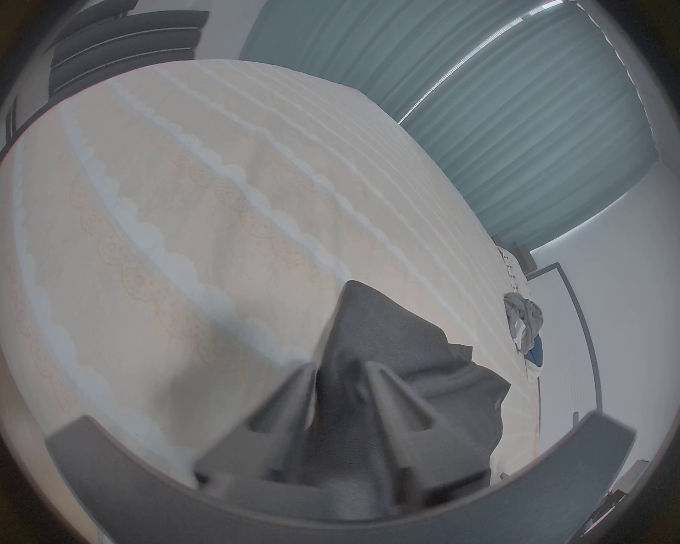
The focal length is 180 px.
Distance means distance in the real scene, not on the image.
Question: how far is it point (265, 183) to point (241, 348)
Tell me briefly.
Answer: Close to 12.5 cm.

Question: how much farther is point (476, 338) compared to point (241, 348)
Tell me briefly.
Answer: 18.2 cm, approximately.

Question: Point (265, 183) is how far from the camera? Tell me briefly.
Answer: 13.6 cm, roughly.

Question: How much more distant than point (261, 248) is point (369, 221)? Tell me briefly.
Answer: Roughly 8.6 cm farther from the camera.

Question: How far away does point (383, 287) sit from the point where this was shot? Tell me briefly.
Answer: Roughly 17.0 cm.

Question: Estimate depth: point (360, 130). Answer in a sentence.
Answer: Point (360, 130) sits about 35.6 cm away.

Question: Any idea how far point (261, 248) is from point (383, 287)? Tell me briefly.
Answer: Just about 11.2 cm.

